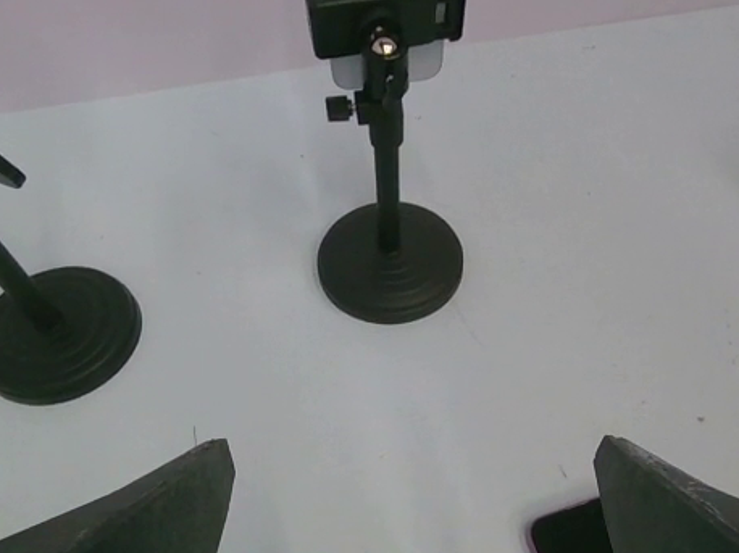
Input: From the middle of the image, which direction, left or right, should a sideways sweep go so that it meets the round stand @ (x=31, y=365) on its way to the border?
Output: left
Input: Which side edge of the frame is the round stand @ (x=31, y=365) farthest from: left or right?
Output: right
